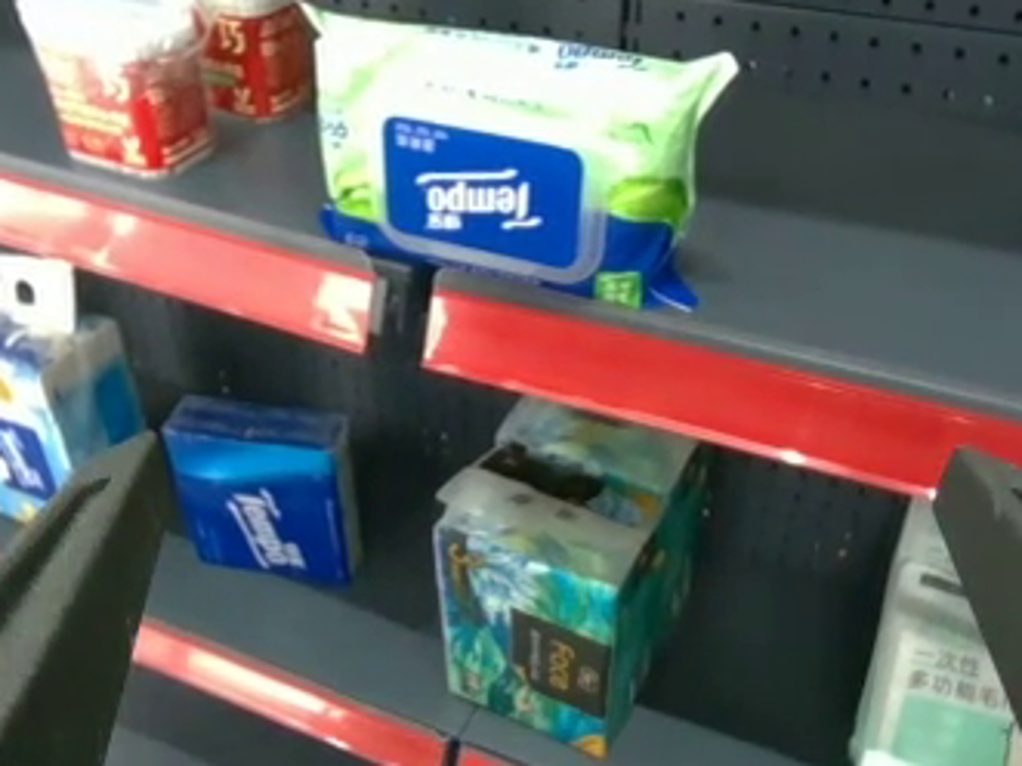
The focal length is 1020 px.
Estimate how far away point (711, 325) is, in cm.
45.7
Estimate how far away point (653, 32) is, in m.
0.671
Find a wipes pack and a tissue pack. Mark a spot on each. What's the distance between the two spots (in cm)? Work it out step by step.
Wipes pack: at (507, 140), depth ≈ 43.6 cm
Tissue pack: at (260, 464), depth ≈ 81.1 cm
Gap across the image ≈ 22.2 cm
Depth gap = 81.1 - 43.6 = 37.5 cm
Distance = √(gap across the image² + depth gap²) = √(22.2² + 37.5²) = 43.6 cm
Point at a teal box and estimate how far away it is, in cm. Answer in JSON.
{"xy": [35, 384], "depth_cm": 82.3}
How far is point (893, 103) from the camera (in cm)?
63.4
